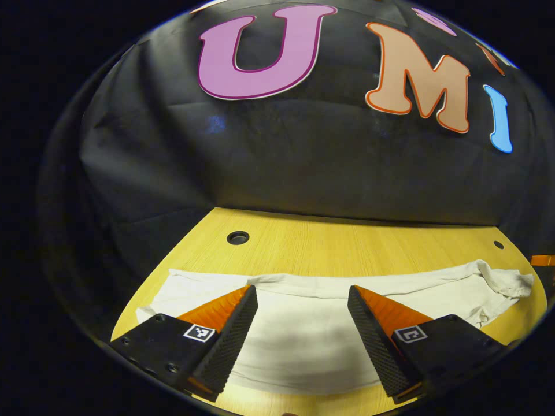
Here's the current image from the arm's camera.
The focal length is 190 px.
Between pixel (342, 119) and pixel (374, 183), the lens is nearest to pixel (342, 119).
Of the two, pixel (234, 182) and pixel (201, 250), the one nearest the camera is pixel (201, 250).
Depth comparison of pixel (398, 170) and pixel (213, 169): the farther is pixel (213, 169).
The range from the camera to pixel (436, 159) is 305 millimetres.
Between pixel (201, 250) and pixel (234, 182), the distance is 208 millimetres.
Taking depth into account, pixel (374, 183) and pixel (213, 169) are 402 millimetres apart.
